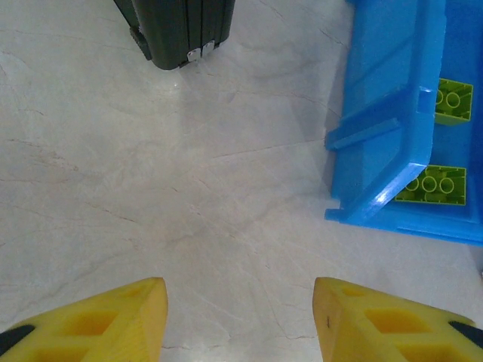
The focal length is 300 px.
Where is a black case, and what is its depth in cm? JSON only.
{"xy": [175, 32], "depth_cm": 17.7}
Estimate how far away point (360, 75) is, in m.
0.23
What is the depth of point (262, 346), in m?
0.24
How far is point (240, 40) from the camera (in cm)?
25.0
